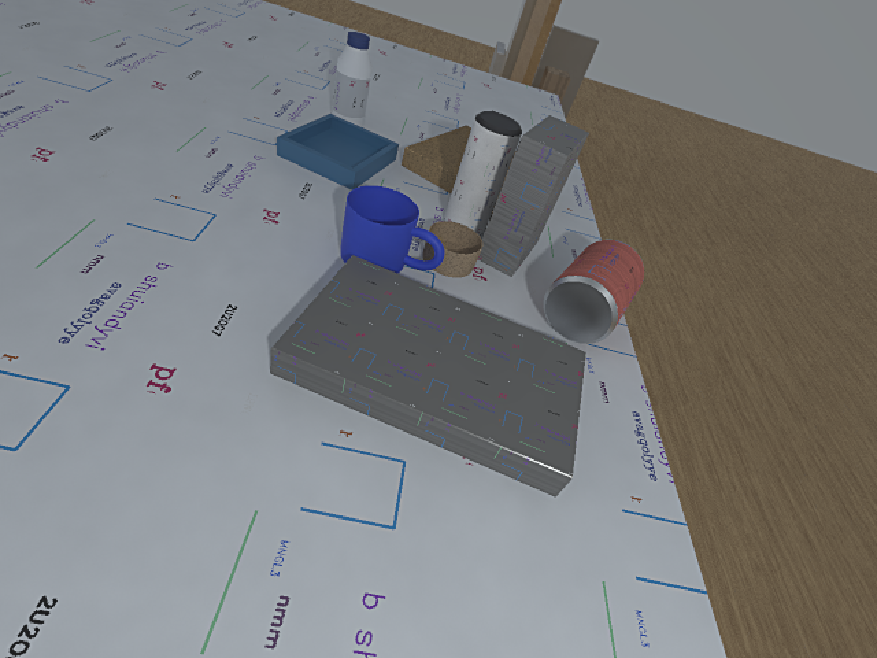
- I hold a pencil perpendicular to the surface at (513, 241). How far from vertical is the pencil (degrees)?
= 90
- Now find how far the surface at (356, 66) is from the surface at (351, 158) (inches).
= 5.5
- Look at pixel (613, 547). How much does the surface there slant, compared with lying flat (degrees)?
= 0
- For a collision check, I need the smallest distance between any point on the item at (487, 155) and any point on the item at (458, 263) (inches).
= 1.0
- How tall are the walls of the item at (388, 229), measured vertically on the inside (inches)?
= 2.3
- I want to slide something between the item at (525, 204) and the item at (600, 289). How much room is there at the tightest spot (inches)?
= 1.9
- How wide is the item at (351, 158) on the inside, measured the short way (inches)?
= 3.7
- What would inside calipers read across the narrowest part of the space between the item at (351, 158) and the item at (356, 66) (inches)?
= 1.2
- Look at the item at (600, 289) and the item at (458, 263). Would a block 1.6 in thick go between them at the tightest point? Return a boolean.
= True
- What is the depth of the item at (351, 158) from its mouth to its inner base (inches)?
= 0.6
